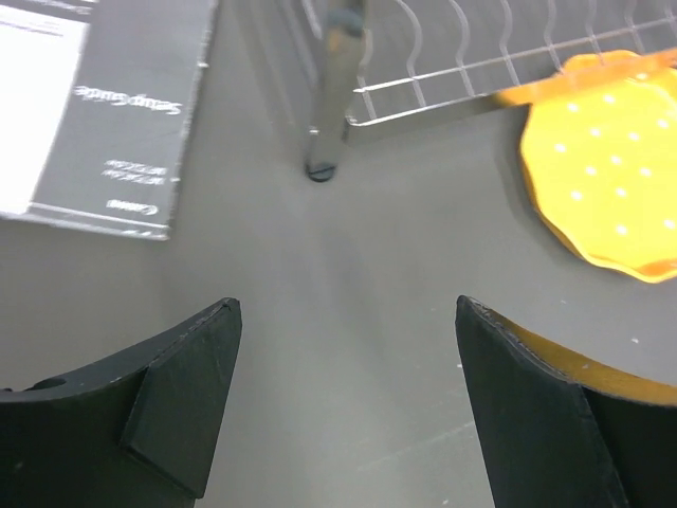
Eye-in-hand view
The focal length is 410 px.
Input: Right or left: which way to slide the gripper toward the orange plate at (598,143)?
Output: Right.
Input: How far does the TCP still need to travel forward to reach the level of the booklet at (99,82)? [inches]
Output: 8.0 inches.
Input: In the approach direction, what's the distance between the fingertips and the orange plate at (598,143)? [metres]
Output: 0.213 metres.
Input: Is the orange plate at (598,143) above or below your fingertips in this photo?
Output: Above.
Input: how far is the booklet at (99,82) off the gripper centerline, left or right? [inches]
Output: Left: 7.1 inches.
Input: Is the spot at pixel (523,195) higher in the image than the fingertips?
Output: Yes.
